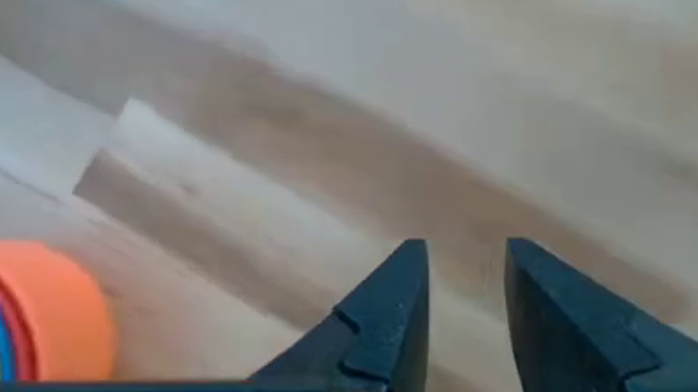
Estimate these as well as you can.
Depth estimate for the spot at pixel column 321, row 62, please. Measure in centimetres.
=> 22.0 cm.
Which is the more distant of the spot at pixel column 326, row 279 and the spot at pixel column 403, row 363?
=> The spot at pixel column 326, row 279.
What's the z-distance of the spot at pixel column 100, row 310 from the camera? Measure in centimetres.
=> 22.3 cm.
Need depth of the spot at pixel column 445, row 289 from the camera. Measure in centimetres.
=> 21.1 cm.
How far is the spot at pixel column 502, row 307 from me, looking through this camera? Measure in centimetres.
=> 20.8 cm.
Need depth of the spot at pixel column 583, row 28 from the camera. Measure in centimetres.
=> 20.6 cm.
